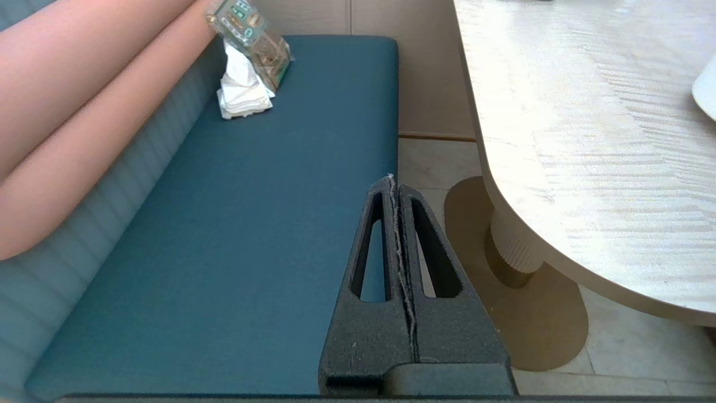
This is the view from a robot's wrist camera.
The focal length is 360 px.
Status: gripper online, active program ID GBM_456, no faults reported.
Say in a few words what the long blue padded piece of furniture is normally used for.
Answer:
Sitting on
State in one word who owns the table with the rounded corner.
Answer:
Unknown
How far does the bench at pixel x=224, y=224 lie from the point of view of this shot?
Answer:
~733 millimetres
What's the range from the camera to point x=698, y=257?
Answer:
~301 millimetres
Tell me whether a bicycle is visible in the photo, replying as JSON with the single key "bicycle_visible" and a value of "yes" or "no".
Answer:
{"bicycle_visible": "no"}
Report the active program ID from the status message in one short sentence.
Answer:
The active program ID is GBM_456.
